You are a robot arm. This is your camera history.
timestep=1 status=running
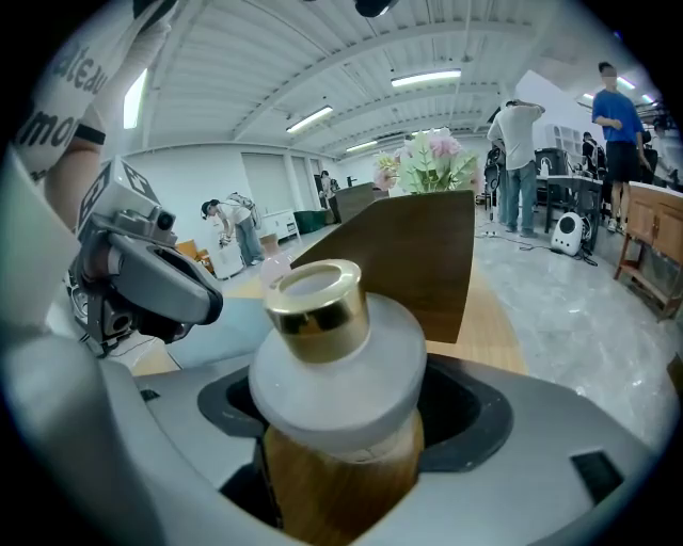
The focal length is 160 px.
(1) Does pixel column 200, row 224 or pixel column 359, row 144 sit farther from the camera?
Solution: pixel column 359, row 144
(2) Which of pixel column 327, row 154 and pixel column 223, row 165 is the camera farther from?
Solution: pixel column 327, row 154
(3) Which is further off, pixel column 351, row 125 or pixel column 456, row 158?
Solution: pixel column 351, row 125
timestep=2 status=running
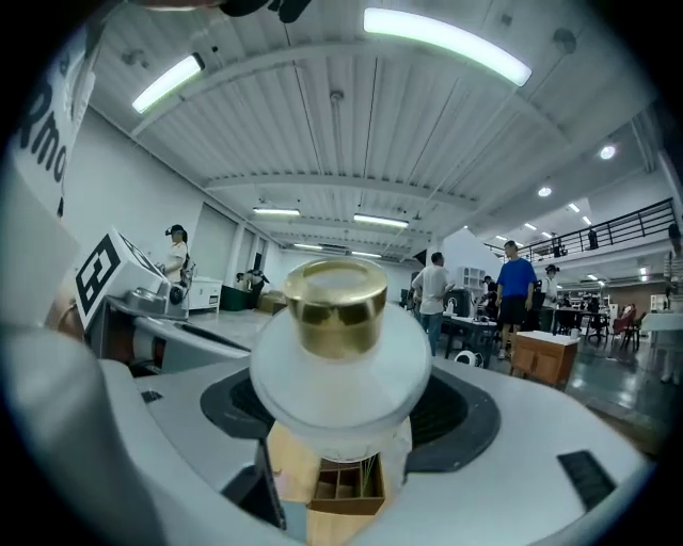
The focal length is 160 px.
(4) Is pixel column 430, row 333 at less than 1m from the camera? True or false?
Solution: False
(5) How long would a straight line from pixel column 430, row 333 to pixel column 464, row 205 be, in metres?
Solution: 2.26
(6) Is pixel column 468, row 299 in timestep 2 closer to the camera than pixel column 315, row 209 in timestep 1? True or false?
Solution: True
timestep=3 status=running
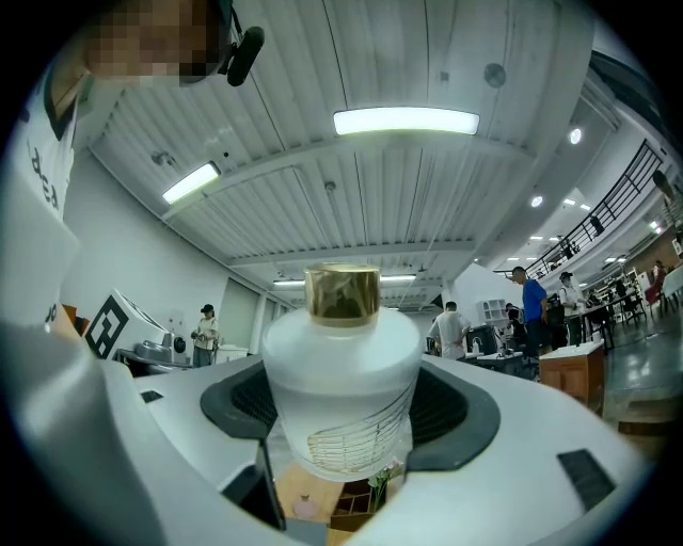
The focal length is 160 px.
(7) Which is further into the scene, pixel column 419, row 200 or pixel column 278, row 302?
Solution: pixel column 278, row 302
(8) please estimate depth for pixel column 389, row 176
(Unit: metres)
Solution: 1.69
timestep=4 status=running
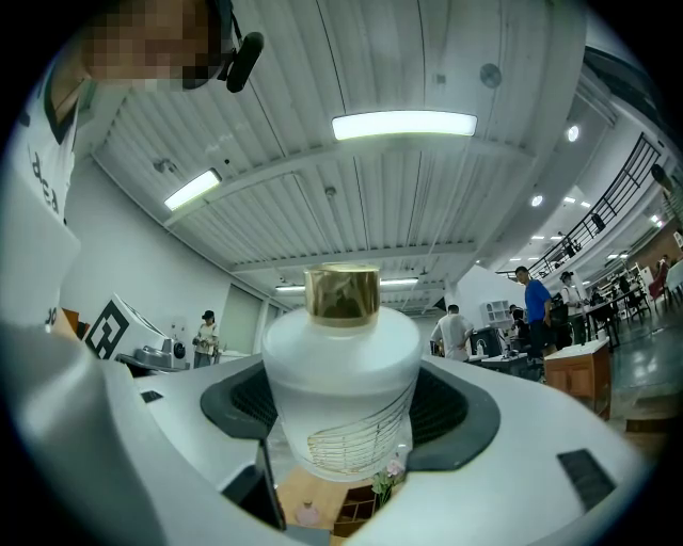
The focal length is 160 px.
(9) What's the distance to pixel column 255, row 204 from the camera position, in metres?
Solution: 2.00
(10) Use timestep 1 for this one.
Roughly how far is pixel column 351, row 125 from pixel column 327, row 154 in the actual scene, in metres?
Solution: 1.78
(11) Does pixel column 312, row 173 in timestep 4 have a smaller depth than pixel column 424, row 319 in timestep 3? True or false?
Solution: True
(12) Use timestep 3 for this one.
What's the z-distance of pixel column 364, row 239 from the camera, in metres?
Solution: 2.83
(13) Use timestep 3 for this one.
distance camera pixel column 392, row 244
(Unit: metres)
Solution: 2.88
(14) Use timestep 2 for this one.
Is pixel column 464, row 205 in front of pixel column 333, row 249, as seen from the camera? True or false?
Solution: True
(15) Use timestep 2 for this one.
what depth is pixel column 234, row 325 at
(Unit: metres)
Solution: 2.75
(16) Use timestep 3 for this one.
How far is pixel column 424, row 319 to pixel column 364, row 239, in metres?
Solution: 4.12
